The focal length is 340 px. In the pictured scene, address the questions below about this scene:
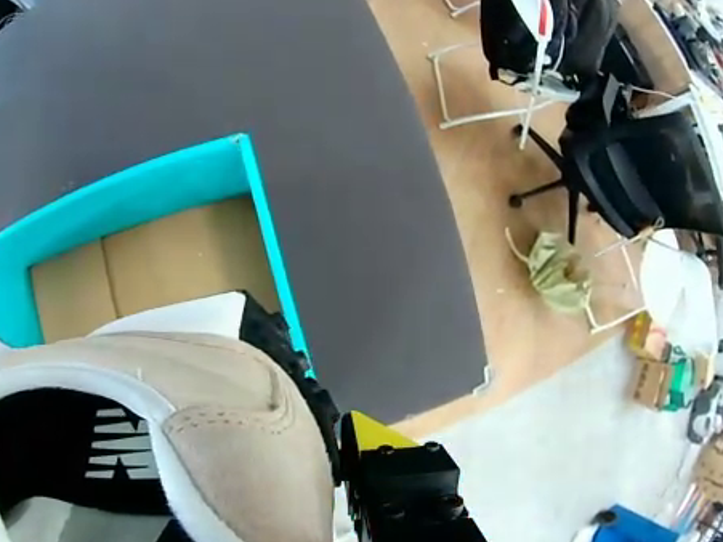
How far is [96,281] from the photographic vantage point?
33.0cm

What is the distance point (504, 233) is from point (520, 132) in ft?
1.711

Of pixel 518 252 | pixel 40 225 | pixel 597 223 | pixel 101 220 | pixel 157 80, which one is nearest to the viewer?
pixel 40 225

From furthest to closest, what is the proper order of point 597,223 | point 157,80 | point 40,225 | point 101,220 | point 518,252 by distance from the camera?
1. point 597,223
2. point 518,252
3. point 157,80
4. point 101,220
5. point 40,225

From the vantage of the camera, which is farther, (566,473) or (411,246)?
(566,473)

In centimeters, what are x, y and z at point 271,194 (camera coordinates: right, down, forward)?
(-10.6, -9.2, 39.1)

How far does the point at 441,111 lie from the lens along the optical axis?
130.8 centimetres

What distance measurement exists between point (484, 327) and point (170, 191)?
1278 mm

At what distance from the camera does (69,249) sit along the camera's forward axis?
319mm

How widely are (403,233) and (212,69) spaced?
1.144 ft

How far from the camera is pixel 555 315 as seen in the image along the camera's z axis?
1.405 metres

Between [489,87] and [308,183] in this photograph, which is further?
[489,87]

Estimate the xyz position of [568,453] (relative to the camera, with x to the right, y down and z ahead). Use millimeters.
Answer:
(1188, 978, 1431)

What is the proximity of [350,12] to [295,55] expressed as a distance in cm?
13.5

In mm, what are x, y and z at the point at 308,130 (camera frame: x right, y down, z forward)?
(-64, -180, 404)

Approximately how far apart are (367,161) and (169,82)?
0.304 meters

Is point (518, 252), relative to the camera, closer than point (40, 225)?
No

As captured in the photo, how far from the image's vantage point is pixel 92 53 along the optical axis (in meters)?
0.334

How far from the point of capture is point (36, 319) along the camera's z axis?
298 millimetres

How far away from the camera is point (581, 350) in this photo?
144.5 centimetres

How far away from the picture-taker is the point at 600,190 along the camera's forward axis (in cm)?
91.7

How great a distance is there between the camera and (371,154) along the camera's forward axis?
16.53 inches

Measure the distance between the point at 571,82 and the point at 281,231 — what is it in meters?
1.160
